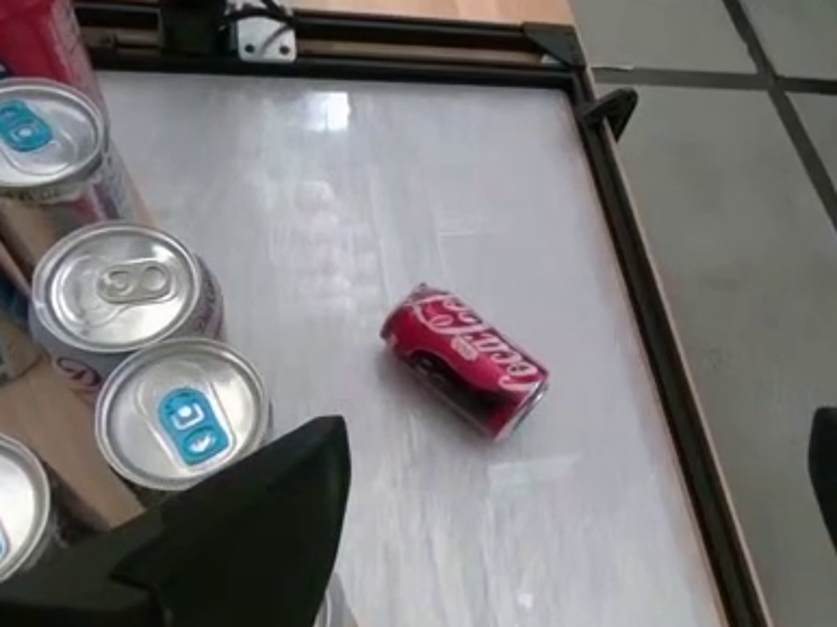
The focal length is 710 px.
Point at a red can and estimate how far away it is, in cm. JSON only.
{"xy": [452, 348], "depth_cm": 50.0}
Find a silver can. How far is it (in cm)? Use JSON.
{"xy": [22, 131], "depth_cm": 25.4}
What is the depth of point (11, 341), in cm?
31.6
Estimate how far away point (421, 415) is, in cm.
53.9
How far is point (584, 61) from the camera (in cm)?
74.6
